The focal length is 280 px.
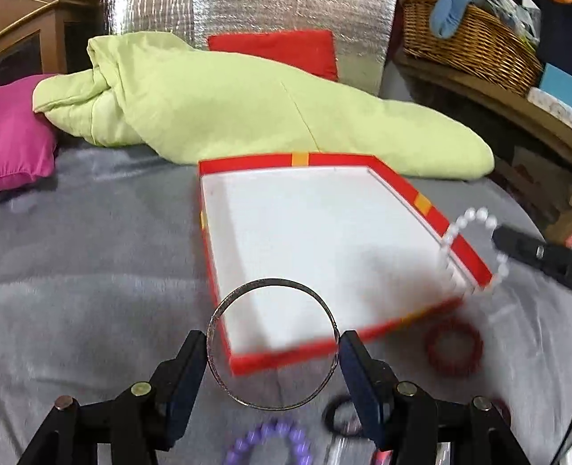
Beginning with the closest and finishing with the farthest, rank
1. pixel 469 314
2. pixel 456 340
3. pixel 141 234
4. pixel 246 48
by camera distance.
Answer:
pixel 456 340, pixel 469 314, pixel 141 234, pixel 246 48

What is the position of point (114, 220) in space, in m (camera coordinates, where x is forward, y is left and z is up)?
(0.277, 0.200, 0.019)

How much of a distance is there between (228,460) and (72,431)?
0.12 meters

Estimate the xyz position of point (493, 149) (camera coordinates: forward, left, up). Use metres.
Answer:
(0.780, -0.778, 0.338)

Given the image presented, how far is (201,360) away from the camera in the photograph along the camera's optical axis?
96mm

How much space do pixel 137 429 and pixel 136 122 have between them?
37.3 centimetres

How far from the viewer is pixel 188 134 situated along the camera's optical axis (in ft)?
1.16

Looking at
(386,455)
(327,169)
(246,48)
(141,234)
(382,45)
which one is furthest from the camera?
(382,45)

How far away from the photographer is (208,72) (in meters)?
0.34

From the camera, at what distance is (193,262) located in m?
0.24

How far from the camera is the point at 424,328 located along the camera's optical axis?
0.672 feet

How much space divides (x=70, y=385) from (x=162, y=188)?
26.8 cm

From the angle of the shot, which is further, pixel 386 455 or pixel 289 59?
pixel 289 59

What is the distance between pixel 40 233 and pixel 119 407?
342 millimetres

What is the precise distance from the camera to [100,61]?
30.2 centimetres

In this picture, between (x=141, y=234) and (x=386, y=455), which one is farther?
(x=141, y=234)

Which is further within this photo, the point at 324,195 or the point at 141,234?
the point at 324,195

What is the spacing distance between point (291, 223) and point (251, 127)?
0.571 feet

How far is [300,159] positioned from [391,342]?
10.76 inches

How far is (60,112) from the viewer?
29.0 centimetres

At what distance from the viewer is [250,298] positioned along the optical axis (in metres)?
0.21

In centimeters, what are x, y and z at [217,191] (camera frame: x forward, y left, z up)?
(32.9, 8.4, 5.2)

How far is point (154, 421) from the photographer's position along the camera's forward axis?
0.06m
